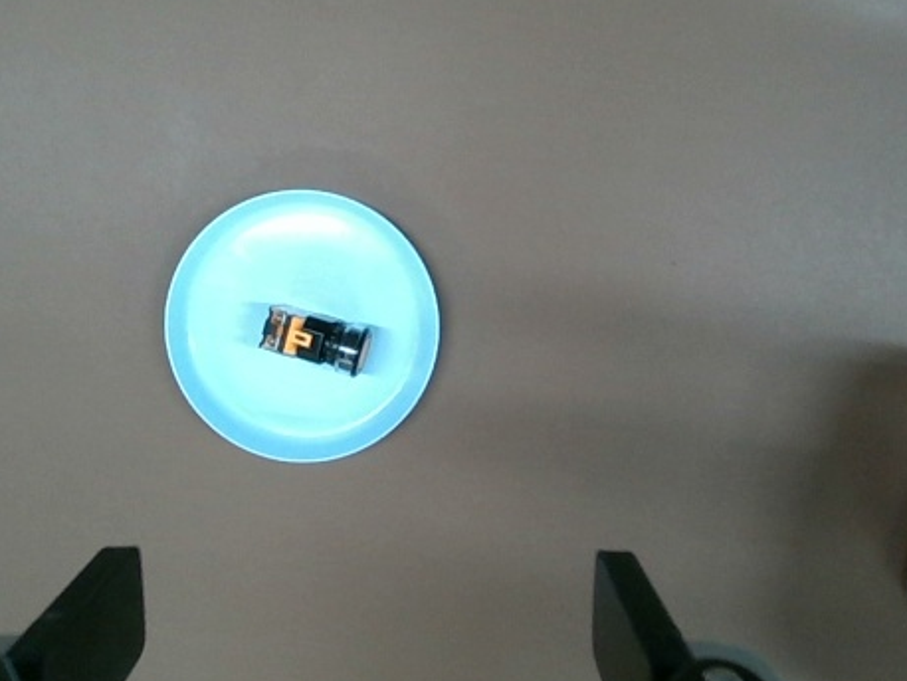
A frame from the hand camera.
How much do the fingers need to go left or right to get in line with the light blue plate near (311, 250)? Left by 6.2 centimeters
Identify whether the end effector should move up or down in the wrist image to point at the light blue plate. Up
How much reach is still needed along the approach axis to get level with the light blue plate? 37.2 centimeters
